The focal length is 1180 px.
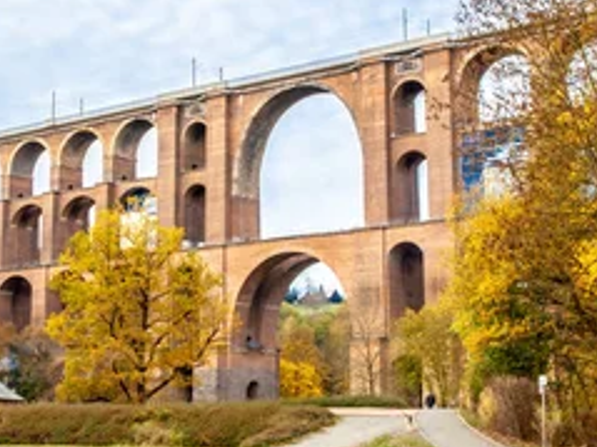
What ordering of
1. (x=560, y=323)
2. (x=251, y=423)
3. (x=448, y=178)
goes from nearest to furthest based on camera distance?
(x=560, y=323) → (x=251, y=423) → (x=448, y=178)

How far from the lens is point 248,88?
55.9 m

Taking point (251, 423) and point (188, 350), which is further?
point (188, 350)

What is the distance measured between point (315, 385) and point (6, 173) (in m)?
21.4

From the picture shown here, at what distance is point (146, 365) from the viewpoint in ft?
120

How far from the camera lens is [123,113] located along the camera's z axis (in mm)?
62410

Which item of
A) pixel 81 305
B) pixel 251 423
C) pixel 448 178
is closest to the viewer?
pixel 251 423

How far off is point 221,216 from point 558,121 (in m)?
39.7

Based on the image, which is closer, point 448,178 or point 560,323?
point 560,323

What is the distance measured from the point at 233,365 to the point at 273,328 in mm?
4038

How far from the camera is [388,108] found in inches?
2029

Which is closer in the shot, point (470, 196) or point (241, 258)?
point (470, 196)

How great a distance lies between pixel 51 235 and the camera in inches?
2476

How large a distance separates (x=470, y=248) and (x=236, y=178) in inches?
1305

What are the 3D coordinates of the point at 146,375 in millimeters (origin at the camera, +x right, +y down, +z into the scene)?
(-4777, 4767, 36799)

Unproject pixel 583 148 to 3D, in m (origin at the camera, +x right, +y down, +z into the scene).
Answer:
(3.91, -1.04, 16.66)

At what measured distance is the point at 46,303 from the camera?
2457 inches

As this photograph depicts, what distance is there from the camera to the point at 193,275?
37763mm

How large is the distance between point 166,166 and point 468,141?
1594 inches

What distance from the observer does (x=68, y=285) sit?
36.8 m

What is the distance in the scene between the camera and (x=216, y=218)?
5579cm

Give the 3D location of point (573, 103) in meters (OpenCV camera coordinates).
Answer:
(3.89, -1.71, 17.12)

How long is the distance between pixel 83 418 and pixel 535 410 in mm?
12895
